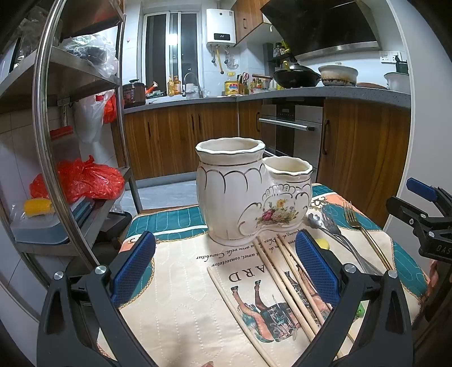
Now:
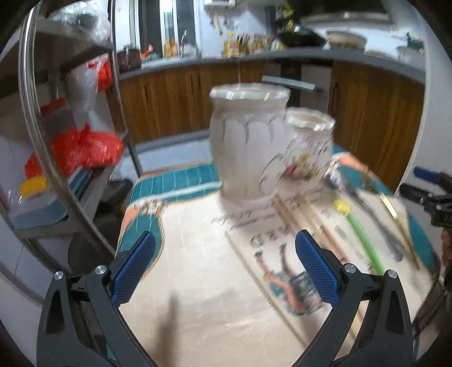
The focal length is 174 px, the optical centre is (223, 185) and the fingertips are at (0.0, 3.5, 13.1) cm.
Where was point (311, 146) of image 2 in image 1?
[288, 191]
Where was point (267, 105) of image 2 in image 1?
[244, 157]
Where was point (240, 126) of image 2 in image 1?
[220, 176]
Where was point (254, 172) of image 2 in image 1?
[232, 217]
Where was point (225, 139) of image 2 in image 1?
[206, 187]
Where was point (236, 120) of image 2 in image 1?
[216, 171]
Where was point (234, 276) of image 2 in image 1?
[211, 306]
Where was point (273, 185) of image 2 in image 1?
[252, 228]
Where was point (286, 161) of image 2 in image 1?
[263, 206]
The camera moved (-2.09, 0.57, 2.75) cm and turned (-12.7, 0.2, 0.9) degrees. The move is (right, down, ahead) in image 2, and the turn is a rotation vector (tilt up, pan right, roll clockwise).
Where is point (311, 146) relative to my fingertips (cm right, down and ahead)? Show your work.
Match in image 1: (288, 191)
Lens distortion: too large to triangulate
Depth ≈ 18.4 cm
Right of the camera ≈ 10.4 cm
Down from the camera ≈ -4.6 cm
Offset = (right, down, depth) - fingertips = (10.4, -4.6, 18.4) - (0.0, 3.5, 13.1) = (10.4, -8.1, 5.3) cm
If I closed now, would that point be between the fingertips? no
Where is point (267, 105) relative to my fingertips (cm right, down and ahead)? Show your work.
Match in image 1: (244, 157)
Lens distortion: too large to triangulate
Depth ≈ 14.0 cm
Right of the camera ≈ 3.9 cm
Down from the camera ≈ -7.1 cm
Offset = (right, down, depth) - fingertips = (3.9, -7.1, 14.0) - (0.0, 3.5, 13.1) = (3.9, -10.6, 0.9) cm
If I closed now, would that point be between the fingertips? no
